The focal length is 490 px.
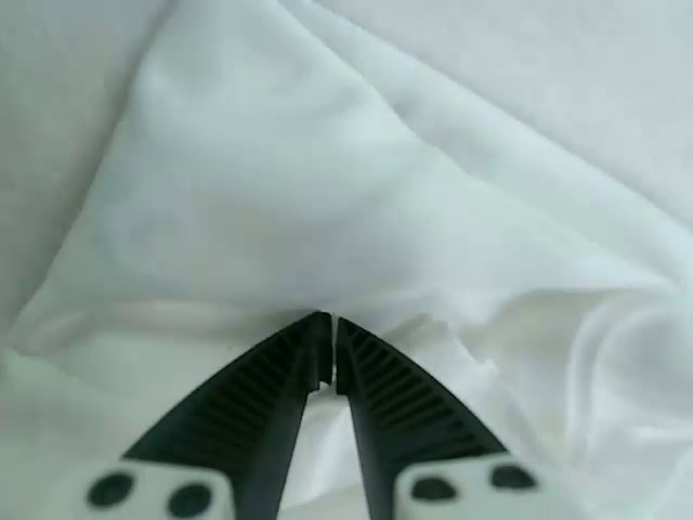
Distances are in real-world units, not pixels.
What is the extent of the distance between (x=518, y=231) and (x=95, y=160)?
0.117 meters

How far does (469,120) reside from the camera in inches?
5.03

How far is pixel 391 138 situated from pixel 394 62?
0.018 metres

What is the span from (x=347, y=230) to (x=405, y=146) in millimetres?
28

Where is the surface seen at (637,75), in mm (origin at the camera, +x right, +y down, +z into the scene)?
(71, -47, 124)

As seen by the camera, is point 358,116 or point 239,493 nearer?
point 239,493

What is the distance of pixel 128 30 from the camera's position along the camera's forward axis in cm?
12.1

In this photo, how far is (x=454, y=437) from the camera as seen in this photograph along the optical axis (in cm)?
8.8

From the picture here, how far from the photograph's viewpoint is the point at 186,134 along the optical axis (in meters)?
0.129

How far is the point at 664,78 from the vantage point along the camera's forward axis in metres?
0.124

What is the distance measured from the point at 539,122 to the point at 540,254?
3.6 centimetres

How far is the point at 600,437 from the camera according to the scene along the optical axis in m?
0.164

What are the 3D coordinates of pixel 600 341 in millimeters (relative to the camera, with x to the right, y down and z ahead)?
(74, 25, 149)

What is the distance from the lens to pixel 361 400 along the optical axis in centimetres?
9.8

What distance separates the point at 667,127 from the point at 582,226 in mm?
33

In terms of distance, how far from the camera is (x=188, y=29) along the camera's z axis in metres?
0.121

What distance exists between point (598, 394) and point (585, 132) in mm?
83

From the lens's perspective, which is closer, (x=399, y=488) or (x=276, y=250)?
(x=399, y=488)

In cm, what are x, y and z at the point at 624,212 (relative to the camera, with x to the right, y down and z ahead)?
(7.4, -1.3, 13.6)

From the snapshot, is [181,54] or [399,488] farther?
[181,54]

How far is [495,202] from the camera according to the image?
0.444 feet
